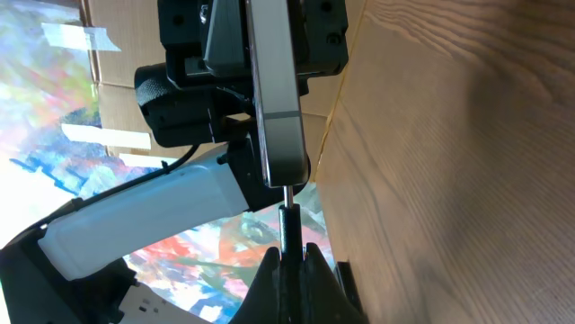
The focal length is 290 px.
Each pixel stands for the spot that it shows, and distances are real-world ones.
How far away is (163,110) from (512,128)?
286 millimetres

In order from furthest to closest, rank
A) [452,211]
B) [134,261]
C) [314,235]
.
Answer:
[134,261] → [314,235] → [452,211]

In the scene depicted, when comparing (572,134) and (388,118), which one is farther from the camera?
(388,118)

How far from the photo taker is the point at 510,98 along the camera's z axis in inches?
9.73

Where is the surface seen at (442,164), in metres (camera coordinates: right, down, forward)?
(0.175, 0.004, 0.323)

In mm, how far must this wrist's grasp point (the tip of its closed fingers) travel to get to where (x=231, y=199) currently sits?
164

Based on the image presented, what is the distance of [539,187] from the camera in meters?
0.213

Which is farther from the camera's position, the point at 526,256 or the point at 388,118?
the point at 388,118

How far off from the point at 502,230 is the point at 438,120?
14.5 centimetres

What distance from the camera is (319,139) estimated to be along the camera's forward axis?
832 mm

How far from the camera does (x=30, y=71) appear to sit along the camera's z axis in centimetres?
71.2

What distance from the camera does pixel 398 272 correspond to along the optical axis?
1.246ft

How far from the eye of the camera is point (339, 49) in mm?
152

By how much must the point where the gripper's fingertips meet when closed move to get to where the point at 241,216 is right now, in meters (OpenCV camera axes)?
(-0.147, 0.154, 0.887)

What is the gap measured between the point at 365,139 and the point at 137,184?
16.09 inches

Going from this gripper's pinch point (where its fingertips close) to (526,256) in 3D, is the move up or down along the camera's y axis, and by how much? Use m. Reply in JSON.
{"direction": "down", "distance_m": 0.038}

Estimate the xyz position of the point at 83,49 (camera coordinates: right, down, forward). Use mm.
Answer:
(-479, -261, 685)

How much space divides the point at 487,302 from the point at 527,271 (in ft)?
0.160

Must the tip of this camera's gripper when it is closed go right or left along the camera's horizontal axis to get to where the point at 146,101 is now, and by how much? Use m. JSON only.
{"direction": "left", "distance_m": 0.107}

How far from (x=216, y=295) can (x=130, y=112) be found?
82.5cm

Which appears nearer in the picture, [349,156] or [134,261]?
[349,156]

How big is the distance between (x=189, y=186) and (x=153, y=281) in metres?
1.105

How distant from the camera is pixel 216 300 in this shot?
47.92 inches

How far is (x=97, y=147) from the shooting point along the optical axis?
2.692 ft

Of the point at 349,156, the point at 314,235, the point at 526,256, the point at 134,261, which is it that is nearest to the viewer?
the point at 526,256

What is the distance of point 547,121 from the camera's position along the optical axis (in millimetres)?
213

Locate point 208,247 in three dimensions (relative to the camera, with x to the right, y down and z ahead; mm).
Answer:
(-277, 315, 1058)
